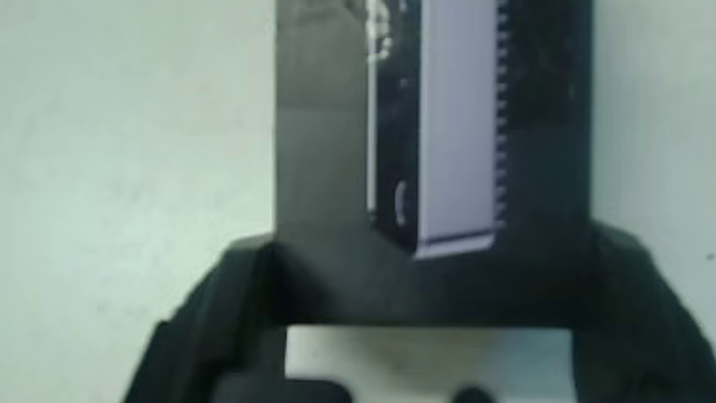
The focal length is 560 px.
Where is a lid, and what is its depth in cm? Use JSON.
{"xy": [432, 33], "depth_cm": 9.6}
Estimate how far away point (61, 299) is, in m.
0.132
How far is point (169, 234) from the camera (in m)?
0.136
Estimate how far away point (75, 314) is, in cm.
13.1
